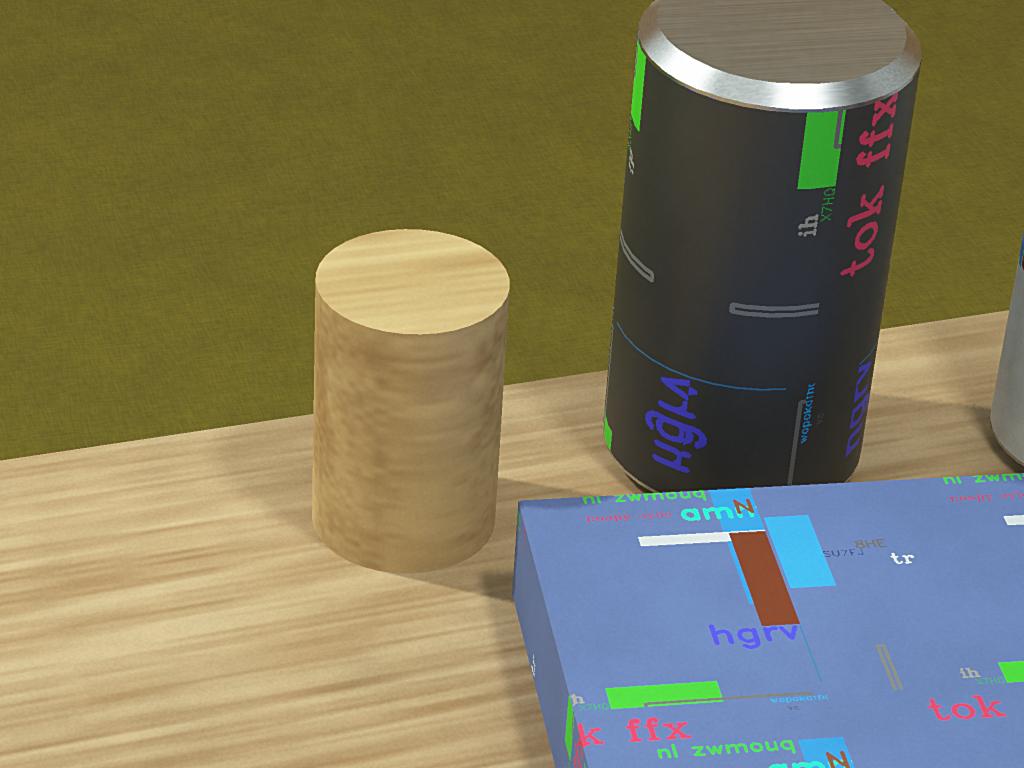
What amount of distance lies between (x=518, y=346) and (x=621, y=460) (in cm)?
143.4

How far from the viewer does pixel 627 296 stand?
26.45 inches

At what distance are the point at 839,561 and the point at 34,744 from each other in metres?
0.184

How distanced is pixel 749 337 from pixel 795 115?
0.060 m

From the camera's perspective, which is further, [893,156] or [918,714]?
[893,156]

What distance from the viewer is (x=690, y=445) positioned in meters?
0.675

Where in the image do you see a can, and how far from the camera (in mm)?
(756, 239), 638 mm

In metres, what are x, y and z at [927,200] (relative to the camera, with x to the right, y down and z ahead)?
(0.350, -0.155, 2.341)

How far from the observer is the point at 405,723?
24.41 inches

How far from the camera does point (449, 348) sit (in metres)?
0.629

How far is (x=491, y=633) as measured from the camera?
0.647 meters

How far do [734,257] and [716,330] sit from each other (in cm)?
2.1

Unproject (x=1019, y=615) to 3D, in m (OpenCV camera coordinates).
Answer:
(0.113, 0.051, 0.617)

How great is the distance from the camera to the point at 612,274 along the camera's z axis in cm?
221.9

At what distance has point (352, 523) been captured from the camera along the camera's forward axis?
0.660m

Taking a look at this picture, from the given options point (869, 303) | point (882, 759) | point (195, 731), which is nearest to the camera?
point (882, 759)

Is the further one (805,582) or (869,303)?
(869,303)

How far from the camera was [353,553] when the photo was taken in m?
0.664
